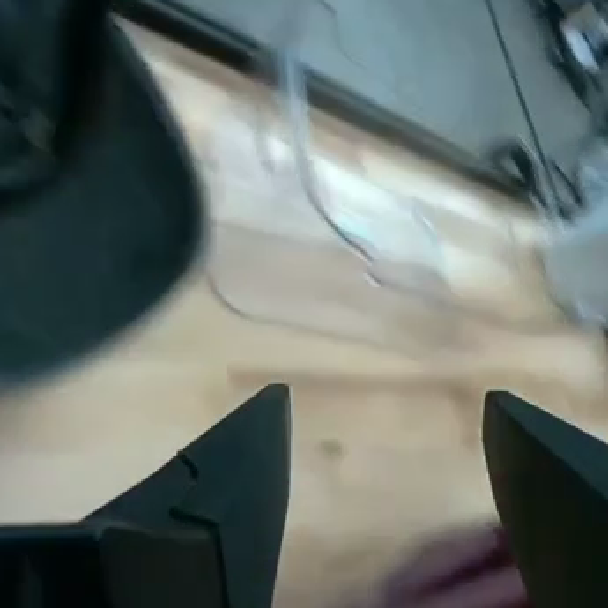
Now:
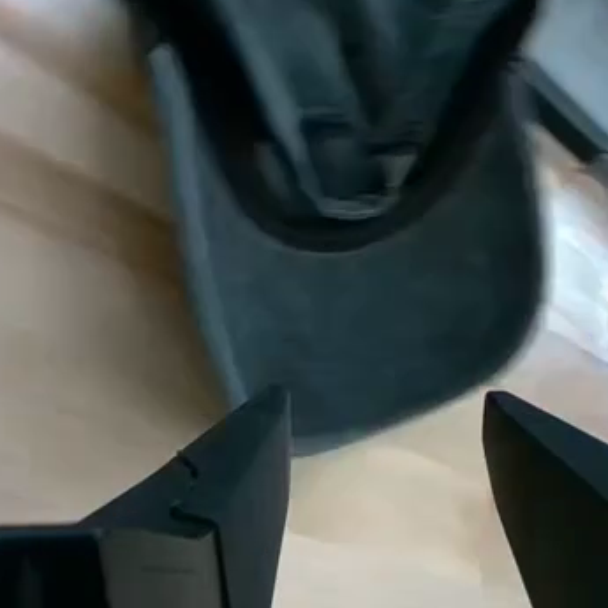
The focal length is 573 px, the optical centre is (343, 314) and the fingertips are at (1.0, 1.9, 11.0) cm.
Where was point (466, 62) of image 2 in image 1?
[64, 18]
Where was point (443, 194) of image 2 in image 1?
[89, 141]
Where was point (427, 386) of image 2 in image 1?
[124, 304]
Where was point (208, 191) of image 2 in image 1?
out of view
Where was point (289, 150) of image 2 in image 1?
out of view
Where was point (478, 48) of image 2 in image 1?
[73, 4]
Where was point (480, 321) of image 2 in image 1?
[158, 237]
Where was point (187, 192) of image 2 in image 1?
out of view
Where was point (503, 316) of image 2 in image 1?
[177, 226]
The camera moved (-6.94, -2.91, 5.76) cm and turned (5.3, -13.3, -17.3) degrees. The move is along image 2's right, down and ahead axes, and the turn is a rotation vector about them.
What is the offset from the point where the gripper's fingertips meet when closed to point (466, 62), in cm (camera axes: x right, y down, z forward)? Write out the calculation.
In image 1: (64, 18)
Lens distortion: small
With the camera's turn undone = (64, 18) rotated by (-5.3, 13.3, 17.3) degrees = (301, 55)
Shift in x = 301 - 466 = -165 px
Pixels from centre = 301 - 343 = -42 px
Depth = (focal length * move right - pixels from centre * move ahead) / shift = (573 * (-6.94) - (-42) * 5.76) / (-165) = (-3976.62 - (-241.92)) / (-165) = -3734.7 / (-165) = 22.6 cm
Right of the camera = (x - centre x) * depth / focal length = (466 - 343) * 22.6 / 573 = 4.9 cm
Down from the camera = (y - centre y) * depth / focal length = (62 - 314) * 22.6 / 573 = -9.9 cm
Offset = (right, down, depth) - fingertips = (4.9, -9.9, 22.6) - (1.0, 1.9, 11.0) = (3.9, -11.8, 11.6) cm
Would closing now pinch that exact spot? no
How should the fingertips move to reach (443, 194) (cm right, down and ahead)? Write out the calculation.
In image 1: (89, 141)
Lens distortion: small
With the camera's turn undone = (89, 141) rotated by (-5.3, 13.3, 17.3) degrees = (287, 163)
Shift in x = 287 - 443 = -156 px
Pixels from centre = 287 - 343 = -56 px
Depth = (focal length * move right - pixels from centre * move ahead) / shift = (573 * (-6.94) - (-56) * 5.76) / (-156) = (-3976.62 - (-322.56)) / (-156) = -3654.06 / (-156) = 23.4 cm
Right of the camera = (x - centre x) * depth / focal length = (443 - 343) * 23.4 / 573 = 4.1 cm
Down from the camera = (y - centre y) * depth / focal length = (194 - 314) * 23.4 / 573 = -4.9 cm
Offset = (right, down, depth) - fingertips = (4.1, -4.9, 23.4) - (1.0, 1.9, 11.0) = (3.1, -6.8, 12.4) cm
Would closing now pinch that exact spot? no
